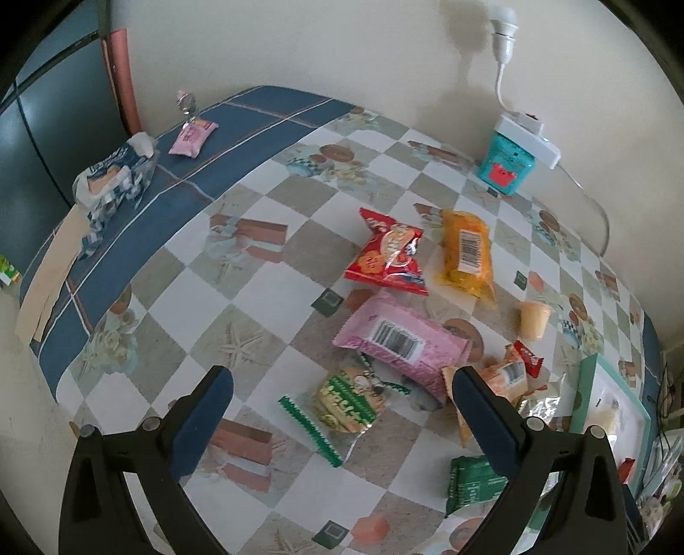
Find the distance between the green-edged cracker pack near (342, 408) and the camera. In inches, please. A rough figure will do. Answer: About 7in from the camera.
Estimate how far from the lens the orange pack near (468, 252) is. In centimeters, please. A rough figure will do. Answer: The orange pack near (468, 252) sits about 23cm away.
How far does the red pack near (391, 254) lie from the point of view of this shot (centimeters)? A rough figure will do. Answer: It's roughly 21cm from the lens.
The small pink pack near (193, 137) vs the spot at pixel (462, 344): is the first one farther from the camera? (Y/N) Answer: Y.
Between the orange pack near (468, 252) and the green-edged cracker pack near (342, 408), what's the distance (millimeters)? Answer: Around 180mm, point to point.
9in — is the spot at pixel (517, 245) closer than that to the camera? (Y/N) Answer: N.
